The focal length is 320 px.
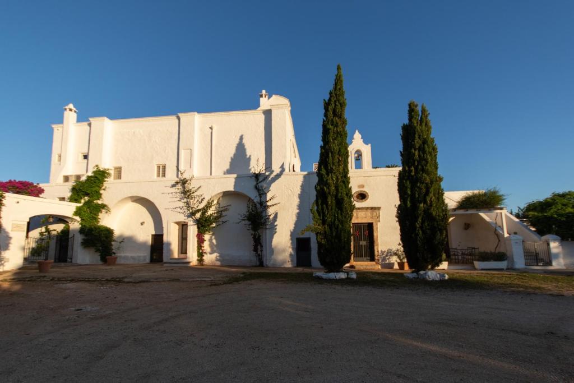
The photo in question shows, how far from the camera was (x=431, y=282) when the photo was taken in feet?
34.7

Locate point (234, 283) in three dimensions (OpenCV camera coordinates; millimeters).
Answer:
(-1669, 2896, 10086)

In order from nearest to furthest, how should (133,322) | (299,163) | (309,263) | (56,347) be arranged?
(56,347), (133,322), (309,263), (299,163)

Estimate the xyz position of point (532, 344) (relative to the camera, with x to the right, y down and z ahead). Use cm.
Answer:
(352, 219, 459)

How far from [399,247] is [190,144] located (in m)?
13.4

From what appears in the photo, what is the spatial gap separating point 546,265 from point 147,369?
18492 mm

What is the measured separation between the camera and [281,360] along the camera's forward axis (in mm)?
3902

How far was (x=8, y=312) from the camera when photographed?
6.41m

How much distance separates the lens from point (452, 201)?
20828 mm

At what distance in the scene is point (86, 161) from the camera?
2081cm

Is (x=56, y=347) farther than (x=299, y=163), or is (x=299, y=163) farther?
(x=299, y=163)

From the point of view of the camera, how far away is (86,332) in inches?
201

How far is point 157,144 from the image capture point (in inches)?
794

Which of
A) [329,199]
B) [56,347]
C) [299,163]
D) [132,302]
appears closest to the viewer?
[56,347]

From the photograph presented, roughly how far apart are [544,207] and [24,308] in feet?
73.8

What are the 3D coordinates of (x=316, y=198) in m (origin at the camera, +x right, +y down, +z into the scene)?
(1.13, 0.27, 12.03)

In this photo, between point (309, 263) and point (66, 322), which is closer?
point (66, 322)

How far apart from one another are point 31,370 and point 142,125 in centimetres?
1911

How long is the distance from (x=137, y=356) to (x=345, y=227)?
8527 millimetres

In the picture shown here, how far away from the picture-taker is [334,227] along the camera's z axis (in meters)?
11.5

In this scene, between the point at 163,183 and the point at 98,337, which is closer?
the point at 98,337

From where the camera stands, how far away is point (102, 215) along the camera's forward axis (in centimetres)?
1867

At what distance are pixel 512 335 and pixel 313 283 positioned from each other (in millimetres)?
5889
